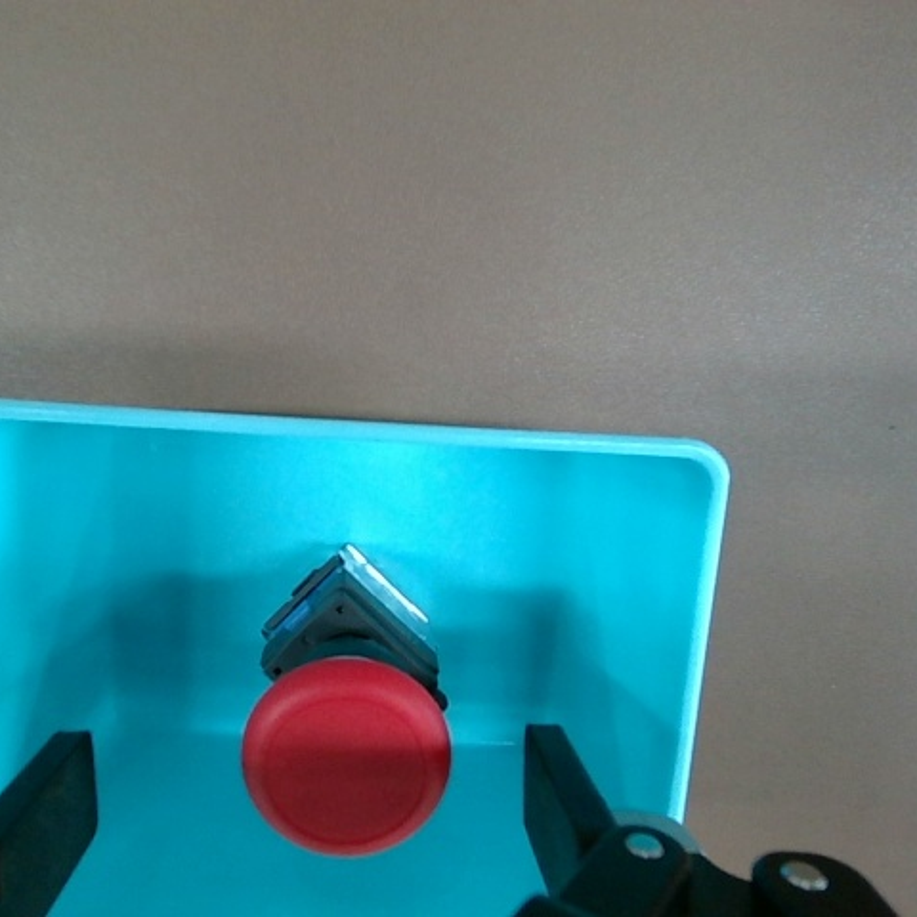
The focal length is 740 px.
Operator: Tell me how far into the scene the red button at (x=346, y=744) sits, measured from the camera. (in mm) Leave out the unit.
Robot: 132
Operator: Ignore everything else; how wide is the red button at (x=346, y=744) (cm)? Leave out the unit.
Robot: 3.8
